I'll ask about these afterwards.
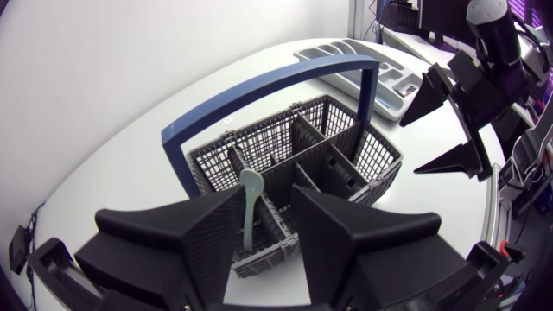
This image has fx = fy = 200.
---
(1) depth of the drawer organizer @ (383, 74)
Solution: approximately 18.1 in
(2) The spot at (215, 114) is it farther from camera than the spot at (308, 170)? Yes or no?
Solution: no
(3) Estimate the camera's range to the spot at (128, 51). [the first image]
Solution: approximately 15.9 in
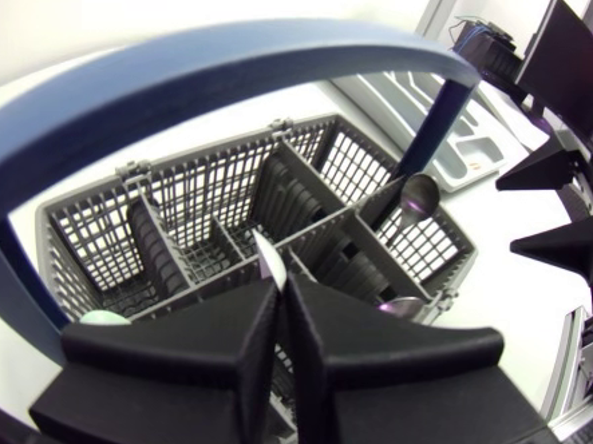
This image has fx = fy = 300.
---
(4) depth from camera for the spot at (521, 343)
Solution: approximately 11.2 in
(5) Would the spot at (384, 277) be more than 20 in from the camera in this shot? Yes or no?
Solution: no
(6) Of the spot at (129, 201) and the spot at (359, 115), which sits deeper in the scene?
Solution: the spot at (359, 115)
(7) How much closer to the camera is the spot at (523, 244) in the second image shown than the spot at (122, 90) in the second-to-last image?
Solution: 10.8 in
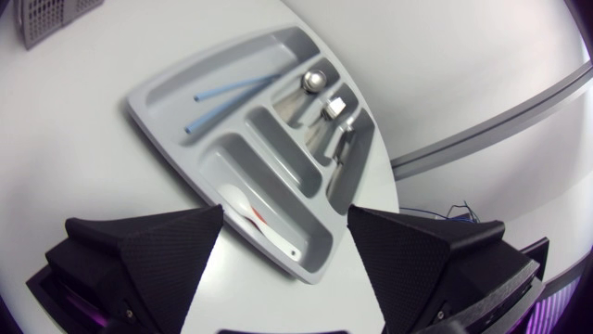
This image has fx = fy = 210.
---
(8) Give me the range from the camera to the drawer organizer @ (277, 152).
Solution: approximately 10.4 in
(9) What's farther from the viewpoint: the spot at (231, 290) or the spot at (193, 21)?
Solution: the spot at (193, 21)
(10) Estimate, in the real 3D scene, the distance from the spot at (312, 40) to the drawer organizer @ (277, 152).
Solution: approximately 10.1 in
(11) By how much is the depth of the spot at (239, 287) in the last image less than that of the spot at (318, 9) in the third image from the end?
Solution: 26.5 in
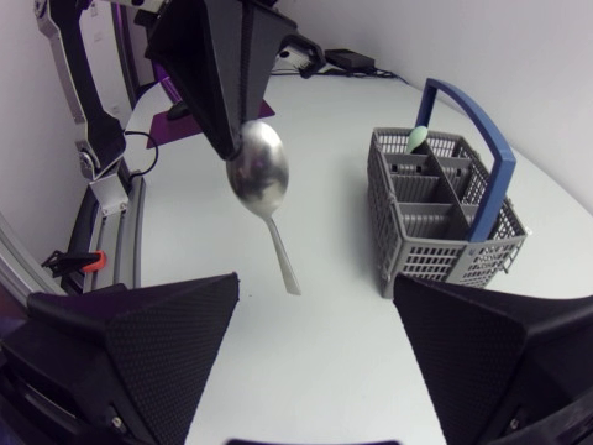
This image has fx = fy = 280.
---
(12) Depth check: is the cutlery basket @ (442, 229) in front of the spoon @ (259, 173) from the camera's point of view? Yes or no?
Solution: no
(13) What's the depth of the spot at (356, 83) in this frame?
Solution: approximately 34.8 in
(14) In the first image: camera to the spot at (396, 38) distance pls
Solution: approximately 34.6 in
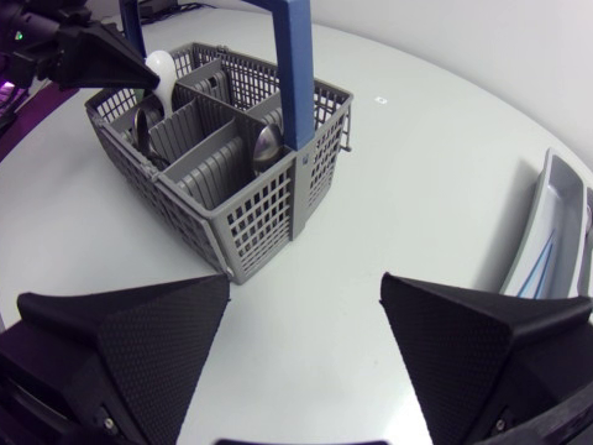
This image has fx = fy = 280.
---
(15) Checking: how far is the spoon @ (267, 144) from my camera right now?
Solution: approximately 6.1 in
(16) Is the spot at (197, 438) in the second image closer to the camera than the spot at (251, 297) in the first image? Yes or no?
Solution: yes
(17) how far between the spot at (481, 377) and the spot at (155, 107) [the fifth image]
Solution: approximately 11.4 in
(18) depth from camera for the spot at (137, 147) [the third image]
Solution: approximately 6.5 in
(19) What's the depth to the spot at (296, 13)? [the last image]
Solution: approximately 4.0 in
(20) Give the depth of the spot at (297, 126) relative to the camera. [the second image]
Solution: approximately 8.0 in
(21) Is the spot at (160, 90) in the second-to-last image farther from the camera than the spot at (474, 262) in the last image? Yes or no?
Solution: yes
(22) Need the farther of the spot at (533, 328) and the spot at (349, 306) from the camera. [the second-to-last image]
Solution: the spot at (349, 306)
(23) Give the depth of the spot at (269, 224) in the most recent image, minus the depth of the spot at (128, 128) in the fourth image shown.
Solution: -21.6 in
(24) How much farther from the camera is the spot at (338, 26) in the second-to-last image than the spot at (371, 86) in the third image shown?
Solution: 20.5 in
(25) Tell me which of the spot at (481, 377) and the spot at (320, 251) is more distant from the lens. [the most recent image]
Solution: the spot at (320, 251)
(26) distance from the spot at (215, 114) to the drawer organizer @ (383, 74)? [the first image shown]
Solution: approximately 20.2 in
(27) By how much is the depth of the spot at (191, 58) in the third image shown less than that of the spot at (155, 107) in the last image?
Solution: 1.4 in
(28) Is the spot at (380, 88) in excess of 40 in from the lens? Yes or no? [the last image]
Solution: no
